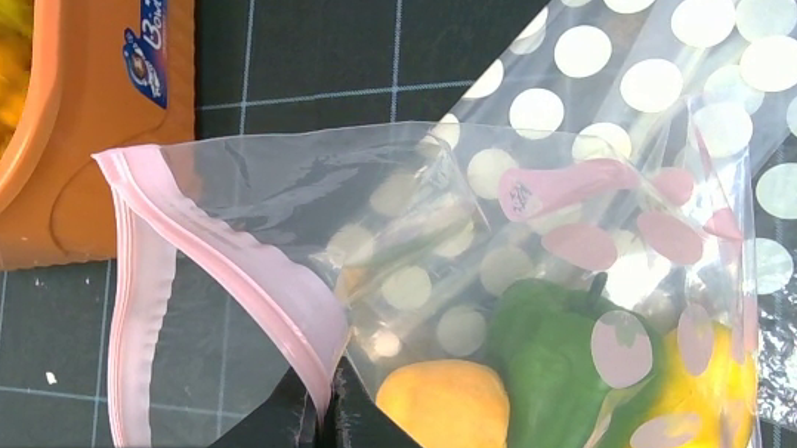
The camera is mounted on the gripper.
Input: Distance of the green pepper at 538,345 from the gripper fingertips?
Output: The distance separating the green pepper at 538,345 from the fingertips is 16.9 cm.
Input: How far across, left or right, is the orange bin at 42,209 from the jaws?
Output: The left-right offset of the orange bin at 42,209 with respect to the end effector is 14.4 cm to the left.
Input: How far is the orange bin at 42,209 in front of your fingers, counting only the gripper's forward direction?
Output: Along where the gripper points, the separation between its tips and the orange bin at 42,209 is 13.9 cm.
